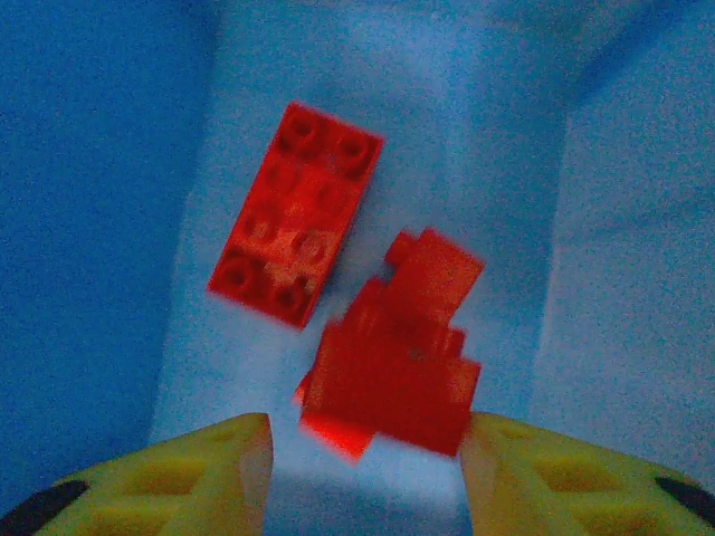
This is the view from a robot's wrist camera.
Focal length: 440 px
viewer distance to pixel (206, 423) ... 14.9 centimeters.
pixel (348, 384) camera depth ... 8.9 centimeters.
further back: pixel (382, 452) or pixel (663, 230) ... Pixel (382, 452).
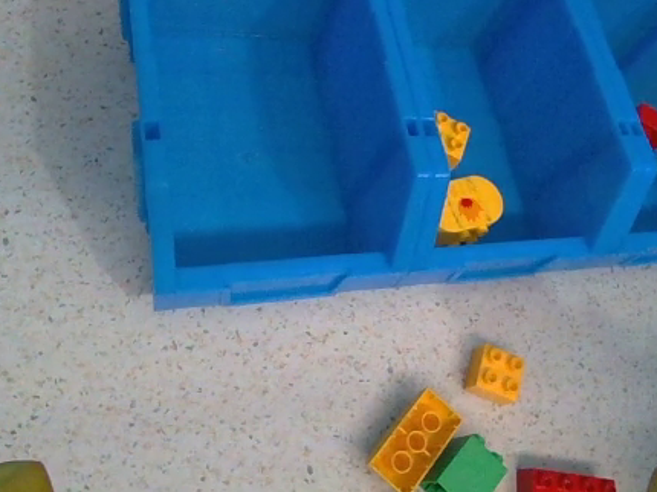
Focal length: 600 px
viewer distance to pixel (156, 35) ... 45.3 centimeters.
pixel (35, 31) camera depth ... 42.9 centimeters.
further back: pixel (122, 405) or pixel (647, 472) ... Pixel (647, 472).
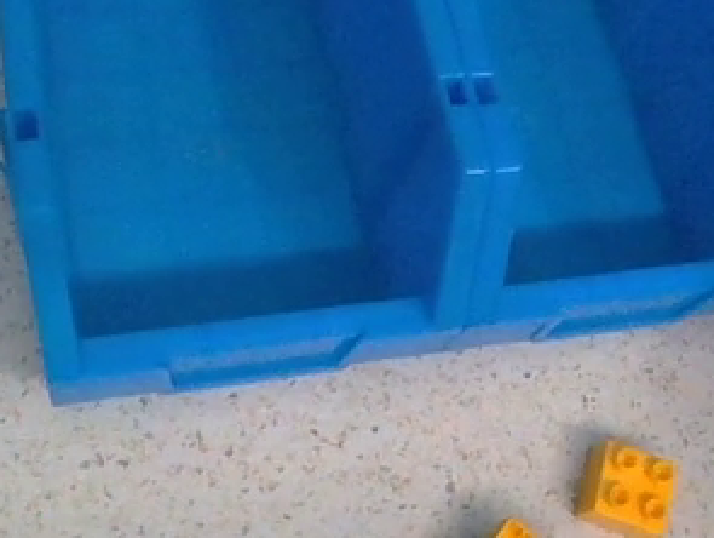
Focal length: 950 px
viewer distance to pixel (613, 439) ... 41.2 centimeters.
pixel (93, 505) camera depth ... 35.2 centimeters.
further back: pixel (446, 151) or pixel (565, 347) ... Pixel (565, 347).
